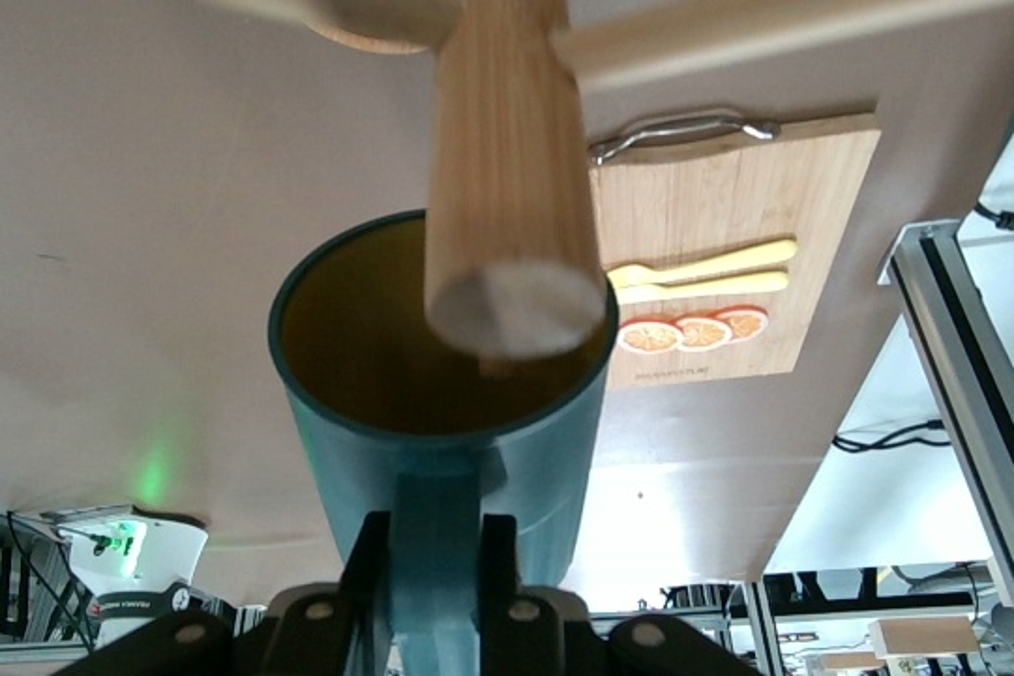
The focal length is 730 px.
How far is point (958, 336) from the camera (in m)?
0.50
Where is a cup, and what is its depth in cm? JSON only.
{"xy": [441, 448], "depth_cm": 14.3}
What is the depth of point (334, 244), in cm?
18.9
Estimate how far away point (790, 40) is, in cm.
9.5
